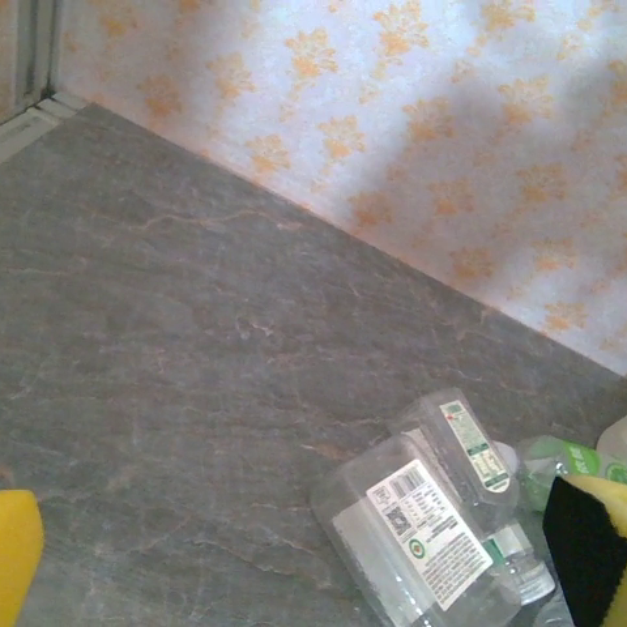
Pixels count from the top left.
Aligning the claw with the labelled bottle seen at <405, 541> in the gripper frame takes 7.5 cm to the right and 20.7 cm down.
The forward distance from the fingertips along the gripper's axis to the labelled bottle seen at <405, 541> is 16.8 cm.
